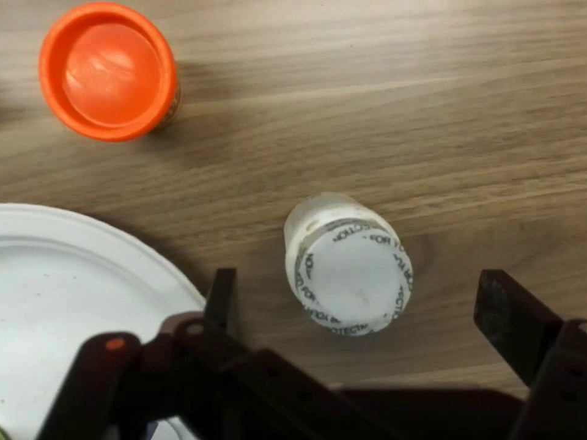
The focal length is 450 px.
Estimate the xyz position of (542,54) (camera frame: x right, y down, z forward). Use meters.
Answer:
(0.121, -0.081, 0.225)

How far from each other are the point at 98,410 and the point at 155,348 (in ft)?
0.10

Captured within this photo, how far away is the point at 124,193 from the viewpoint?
0.23 metres

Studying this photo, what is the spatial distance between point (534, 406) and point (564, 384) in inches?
0.51

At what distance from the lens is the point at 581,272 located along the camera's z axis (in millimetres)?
244

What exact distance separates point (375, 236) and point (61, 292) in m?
0.17

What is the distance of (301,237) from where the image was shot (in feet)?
0.55

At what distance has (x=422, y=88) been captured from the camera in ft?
0.74

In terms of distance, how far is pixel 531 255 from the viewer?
241 millimetres

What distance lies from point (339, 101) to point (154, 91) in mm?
95

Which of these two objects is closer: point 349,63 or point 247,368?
point 247,368

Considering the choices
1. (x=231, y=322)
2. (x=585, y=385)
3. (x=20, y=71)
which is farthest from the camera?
(x=20, y=71)

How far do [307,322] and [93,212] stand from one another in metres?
0.13

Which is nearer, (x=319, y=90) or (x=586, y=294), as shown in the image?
(x=319, y=90)

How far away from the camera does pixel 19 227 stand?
20.7cm

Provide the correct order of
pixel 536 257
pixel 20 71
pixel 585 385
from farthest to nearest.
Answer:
pixel 536 257, pixel 20 71, pixel 585 385

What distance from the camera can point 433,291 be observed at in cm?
24.3

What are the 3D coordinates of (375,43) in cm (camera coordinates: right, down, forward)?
(4.0, -8.6, 22.2)

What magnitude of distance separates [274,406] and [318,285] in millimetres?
74

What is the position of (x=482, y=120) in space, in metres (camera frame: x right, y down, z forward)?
(0.094, -0.050, 0.230)

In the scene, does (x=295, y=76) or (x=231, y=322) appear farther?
(x=295, y=76)

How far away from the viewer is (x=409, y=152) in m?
0.23

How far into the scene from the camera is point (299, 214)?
0.20 m
